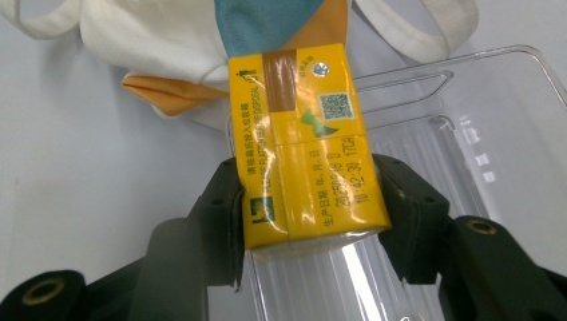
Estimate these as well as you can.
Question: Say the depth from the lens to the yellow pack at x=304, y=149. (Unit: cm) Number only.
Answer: 7.7

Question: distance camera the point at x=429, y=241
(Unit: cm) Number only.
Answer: 6.8

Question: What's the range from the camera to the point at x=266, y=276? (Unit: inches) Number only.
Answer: 7.2

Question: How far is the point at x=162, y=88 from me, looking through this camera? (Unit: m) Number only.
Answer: 0.171

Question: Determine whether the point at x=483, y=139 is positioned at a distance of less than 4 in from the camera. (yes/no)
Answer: No

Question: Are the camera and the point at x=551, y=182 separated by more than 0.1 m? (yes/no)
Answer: Yes

